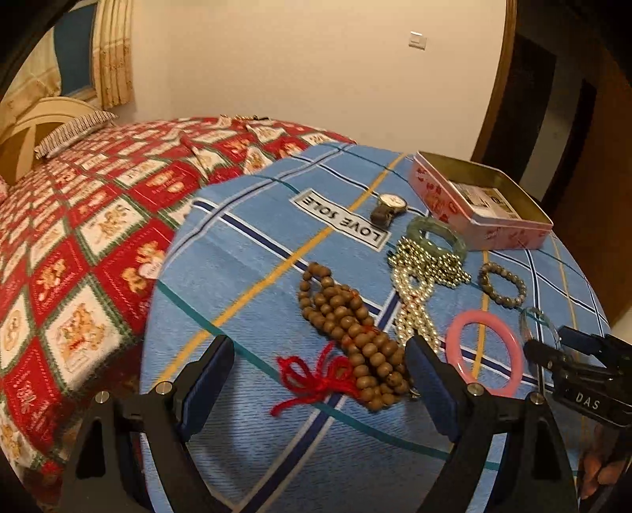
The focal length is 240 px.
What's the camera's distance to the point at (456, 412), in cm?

Roughly 5.9 centimetres.

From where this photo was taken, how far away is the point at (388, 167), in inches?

Roughly 13.1 inches.

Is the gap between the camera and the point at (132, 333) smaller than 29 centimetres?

Yes.

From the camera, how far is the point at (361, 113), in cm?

Roughly 117.5 centimetres.

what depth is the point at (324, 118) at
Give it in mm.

Roughly 1279 millimetres.

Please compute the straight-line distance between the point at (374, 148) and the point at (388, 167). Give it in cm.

Roughly 6.4 centimetres.

